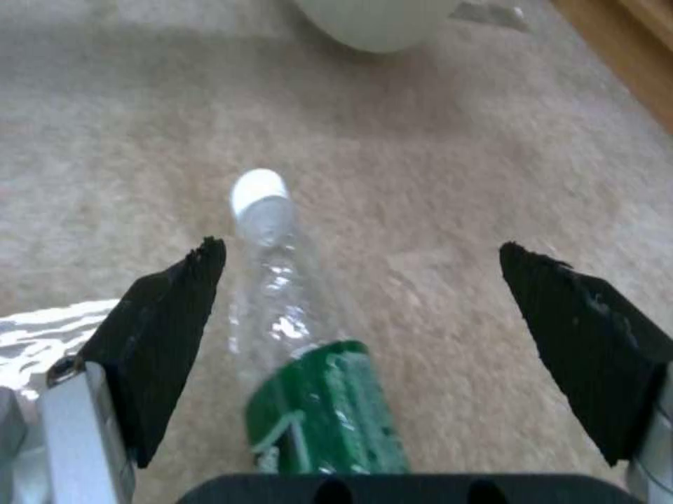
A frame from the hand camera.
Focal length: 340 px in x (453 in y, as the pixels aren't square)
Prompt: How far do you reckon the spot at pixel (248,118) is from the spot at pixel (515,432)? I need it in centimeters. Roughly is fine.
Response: It comes to 25 centimeters.

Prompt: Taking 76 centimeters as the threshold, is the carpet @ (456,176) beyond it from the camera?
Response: Nope.

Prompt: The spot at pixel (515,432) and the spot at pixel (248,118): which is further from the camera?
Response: That's the spot at pixel (248,118).

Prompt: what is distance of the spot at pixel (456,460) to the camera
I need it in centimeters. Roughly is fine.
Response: I'd estimate 19 centimeters.

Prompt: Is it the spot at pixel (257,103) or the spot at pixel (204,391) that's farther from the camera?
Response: Probably the spot at pixel (257,103).

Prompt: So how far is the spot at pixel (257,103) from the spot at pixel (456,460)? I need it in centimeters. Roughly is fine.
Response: 24 centimeters or so.

